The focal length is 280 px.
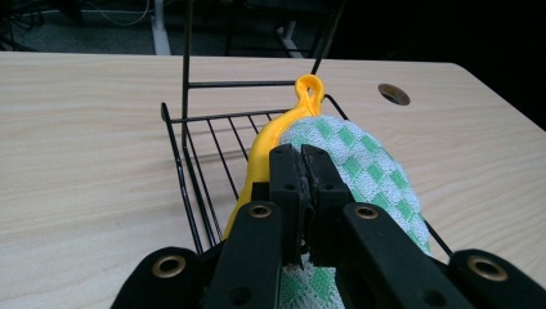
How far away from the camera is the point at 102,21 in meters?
1.456

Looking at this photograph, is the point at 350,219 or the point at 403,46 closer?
the point at 350,219

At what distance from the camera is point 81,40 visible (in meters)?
1.313

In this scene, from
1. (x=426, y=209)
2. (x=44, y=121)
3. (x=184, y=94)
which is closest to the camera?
(x=184, y=94)

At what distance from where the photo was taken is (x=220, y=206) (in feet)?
0.703

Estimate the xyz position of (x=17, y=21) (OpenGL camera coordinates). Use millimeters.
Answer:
(-1188, 621, -1294)

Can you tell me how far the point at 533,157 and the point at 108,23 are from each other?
5.809 feet

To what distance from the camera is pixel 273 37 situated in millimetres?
1729

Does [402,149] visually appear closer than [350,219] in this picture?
No

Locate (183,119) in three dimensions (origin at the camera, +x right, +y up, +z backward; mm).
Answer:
(-69, 28, -216)

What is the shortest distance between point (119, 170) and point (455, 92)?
0.501m

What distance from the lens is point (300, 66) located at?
0.385m

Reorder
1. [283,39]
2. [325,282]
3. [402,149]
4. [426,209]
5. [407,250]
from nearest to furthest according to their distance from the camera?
[407,250] → [325,282] → [426,209] → [402,149] → [283,39]

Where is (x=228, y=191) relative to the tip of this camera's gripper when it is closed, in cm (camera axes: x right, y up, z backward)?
(-4.5, -2.2, -11.1)

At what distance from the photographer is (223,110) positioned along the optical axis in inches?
11.26

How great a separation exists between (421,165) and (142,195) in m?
0.283

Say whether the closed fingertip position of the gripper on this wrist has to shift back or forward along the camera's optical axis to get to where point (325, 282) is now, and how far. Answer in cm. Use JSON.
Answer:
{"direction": "back", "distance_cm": 2.6}

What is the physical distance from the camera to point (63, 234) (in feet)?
0.570

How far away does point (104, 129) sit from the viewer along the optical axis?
234 millimetres

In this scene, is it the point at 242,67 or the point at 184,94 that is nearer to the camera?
the point at 184,94

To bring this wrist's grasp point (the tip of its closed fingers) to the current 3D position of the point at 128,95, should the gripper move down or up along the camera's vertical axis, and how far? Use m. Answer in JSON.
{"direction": "up", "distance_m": 0.064}

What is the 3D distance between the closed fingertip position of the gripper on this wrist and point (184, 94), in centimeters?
12.5

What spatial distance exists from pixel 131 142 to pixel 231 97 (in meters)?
0.113

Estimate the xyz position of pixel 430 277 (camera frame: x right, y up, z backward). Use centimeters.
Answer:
(2.9, -2.2, -5.1)

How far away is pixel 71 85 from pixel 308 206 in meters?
0.274

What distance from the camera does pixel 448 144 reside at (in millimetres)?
352

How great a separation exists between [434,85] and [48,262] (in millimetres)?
525
